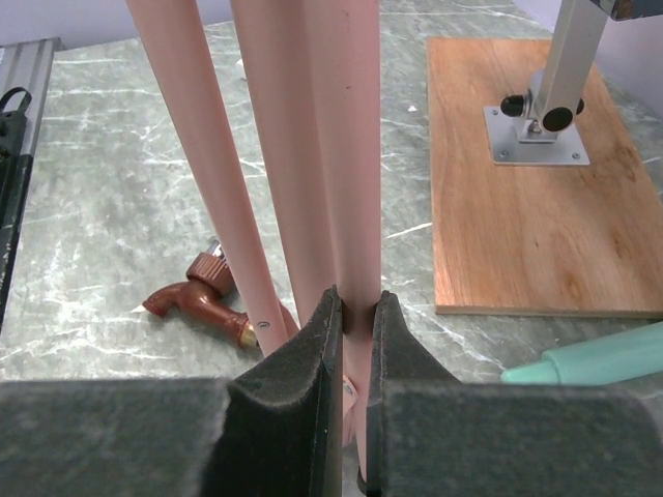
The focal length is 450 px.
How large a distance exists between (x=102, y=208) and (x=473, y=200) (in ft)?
1.22

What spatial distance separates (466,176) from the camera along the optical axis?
1.452 feet

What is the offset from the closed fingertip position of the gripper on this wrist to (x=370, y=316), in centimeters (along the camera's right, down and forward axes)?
(-0.1, -0.1, -3.3)

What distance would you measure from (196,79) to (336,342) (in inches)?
2.65

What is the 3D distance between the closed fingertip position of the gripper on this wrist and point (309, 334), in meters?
0.05

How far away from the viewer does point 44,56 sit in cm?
69.0

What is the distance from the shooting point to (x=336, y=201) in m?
0.11

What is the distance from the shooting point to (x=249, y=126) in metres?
0.55

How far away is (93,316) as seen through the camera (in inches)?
15.68

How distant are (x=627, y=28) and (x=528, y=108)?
0.754ft

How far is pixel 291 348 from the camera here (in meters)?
0.10

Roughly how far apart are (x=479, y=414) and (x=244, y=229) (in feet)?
0.39

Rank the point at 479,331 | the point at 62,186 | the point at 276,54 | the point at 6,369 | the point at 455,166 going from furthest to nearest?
1. the point at 62,186
2. the point at 455,166
3. the point at 6,369
4. the point at 479,331
5. the point at 276,54

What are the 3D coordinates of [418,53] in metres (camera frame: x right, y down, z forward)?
(0.123, -0.276, 0.624)

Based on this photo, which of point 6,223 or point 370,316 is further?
point 6,223

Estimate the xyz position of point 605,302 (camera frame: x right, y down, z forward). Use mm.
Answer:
(220, 44, 338)

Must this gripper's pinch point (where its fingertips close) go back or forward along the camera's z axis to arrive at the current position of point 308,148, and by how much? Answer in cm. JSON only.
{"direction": "back", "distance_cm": 3.1}

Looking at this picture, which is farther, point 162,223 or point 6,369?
point 162,223

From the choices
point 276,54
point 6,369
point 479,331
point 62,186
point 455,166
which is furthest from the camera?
point 62,186

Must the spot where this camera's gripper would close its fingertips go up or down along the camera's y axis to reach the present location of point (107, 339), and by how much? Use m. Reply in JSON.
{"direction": "down", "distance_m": 0.055}

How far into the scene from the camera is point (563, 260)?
368 millimetres

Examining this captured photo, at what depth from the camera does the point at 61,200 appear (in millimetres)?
493

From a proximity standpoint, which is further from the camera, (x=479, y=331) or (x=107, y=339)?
(x=107, y=339)

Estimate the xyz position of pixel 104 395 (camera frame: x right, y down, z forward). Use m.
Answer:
(-0.017, 0.011, 0.035)

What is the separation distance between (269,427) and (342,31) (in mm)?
71

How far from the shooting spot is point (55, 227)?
1.543 ft

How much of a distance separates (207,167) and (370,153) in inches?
1.88
